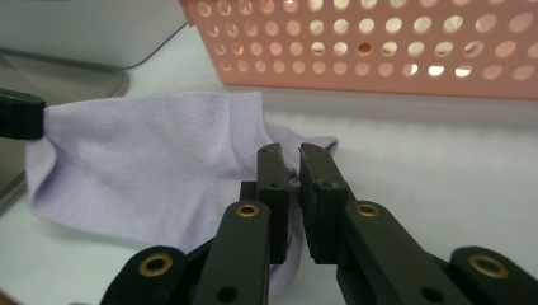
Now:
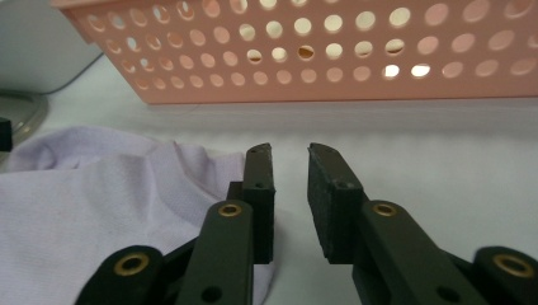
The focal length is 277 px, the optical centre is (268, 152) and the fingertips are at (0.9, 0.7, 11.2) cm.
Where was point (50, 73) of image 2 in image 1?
[132, 50]
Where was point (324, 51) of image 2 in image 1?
[380, 48]
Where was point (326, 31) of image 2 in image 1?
[386, 31]
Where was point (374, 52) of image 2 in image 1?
[425, 52]
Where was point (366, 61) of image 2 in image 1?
[415, 59]
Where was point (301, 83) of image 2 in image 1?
[354, 74]
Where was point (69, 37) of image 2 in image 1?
[152, 16]
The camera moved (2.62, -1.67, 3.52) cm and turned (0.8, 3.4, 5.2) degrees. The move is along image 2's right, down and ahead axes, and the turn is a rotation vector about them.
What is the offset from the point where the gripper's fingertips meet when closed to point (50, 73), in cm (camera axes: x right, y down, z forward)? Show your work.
Match in image 1: (132, 50)
Lens distortion: small
Without the rotation = (132, 50) rotated by (-0.8, -3.4, -5.2) degrees = (103, 65)
Parallax in x = 103 − 50 = 53 px
Pixels from centre = 103 − 268 = -165 px
Depth = (focal length × move right − pixels from centre × move ahead) ÷ parallax = (277 × 2.62 − (-165) × 3.52) ÷ 53 = (725.74 − (-580.8)) ÷ 53 = 1306.54 ÷ 53 = 24.7 cm
Right of the camera ≈ -19.7 cm
Down from the camera ≈ -7.1 cm
From the fingertips = (right, down, depth) − fingertips = (-19.7, -7.1, 24.7) − (0.9, 0.7, 11.2) = (-20.6, -7.8, 13.5) cm
Between the fingers? no
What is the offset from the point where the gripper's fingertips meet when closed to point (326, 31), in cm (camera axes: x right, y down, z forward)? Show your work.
Match in image 1: (386, 31)
Lens distortion: small
Without the rotation = (386, 31) rotated by (-0.8, -3.4, -5.2) degrees = (356, 29)
Parallax in x = 356 − 326 = 30 px
Pixels from centre = 356 − 268 = 88 px
Depth = (focal length × move right − pixels from centre × move ahead) ÷ parallax = (277 × 2.62 − 88 × 3.52) ÷ 30 = (725.74 − 309.76) ÷ 30 = 415.98 ÷ 30 = 13.9 cm
Right of the camera = (x − centre x) × depth ÷ focal length = (326 − 268) × 13.9 ÷ 277 = 2.9 cm
Down from the camera = (y − centre y) × depth ÷ focal length = (31 − 152) × 13.9 ÷ 277 = -6.1 cm
From the fingertips = (right, down, depth) − fingertips = (2.9, -6.1, 13.9) − (0.9, 0.7, 11.2) = (2.0, -6.8, 2.7) cm
Between the fingers? no
